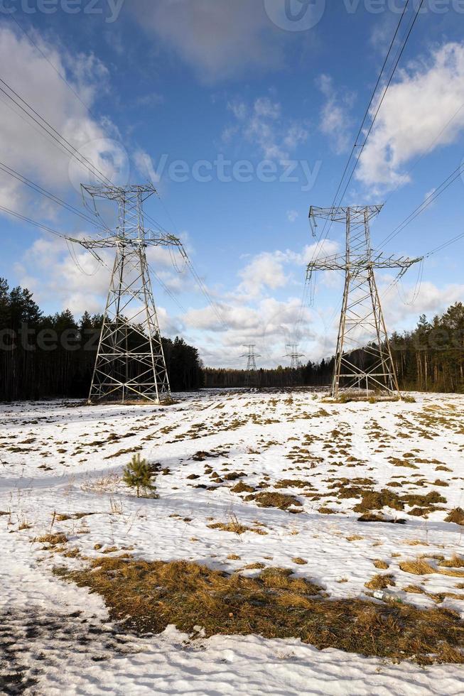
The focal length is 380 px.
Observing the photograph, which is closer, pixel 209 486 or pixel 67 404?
pixel 209 486

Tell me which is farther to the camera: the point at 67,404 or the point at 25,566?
the point at 67,404

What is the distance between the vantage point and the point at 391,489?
33.1 feet

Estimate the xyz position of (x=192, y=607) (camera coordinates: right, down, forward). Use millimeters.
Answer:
(-470, 3121, 4508)

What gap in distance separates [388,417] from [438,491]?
15.1 m

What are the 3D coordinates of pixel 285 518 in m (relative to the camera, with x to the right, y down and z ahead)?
(1.18, 3.78, 8.30)

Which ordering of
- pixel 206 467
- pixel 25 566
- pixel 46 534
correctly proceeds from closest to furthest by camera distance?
pixel 25 566, pixel 46 534, pixel 206 467

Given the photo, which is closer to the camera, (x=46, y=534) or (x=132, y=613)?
(x=132, y=613)

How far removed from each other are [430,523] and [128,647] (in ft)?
22.0

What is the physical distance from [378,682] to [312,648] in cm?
69

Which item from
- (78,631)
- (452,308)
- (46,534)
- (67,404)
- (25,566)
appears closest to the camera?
(78,631)

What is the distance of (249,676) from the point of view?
3260mm

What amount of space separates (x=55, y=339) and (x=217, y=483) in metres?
59.3

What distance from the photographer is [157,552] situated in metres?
6.40

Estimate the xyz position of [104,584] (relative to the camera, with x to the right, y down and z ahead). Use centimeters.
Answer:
(-176, 327, 518)

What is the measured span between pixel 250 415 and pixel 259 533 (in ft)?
67.1

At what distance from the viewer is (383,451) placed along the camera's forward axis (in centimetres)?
1477

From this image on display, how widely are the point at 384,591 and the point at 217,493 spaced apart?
19.9 feet

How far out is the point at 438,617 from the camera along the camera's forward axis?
409 cm

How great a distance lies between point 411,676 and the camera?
317 cm

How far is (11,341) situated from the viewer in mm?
52438

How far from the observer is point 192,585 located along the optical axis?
5.08 metres

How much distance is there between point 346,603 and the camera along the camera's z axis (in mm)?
4477
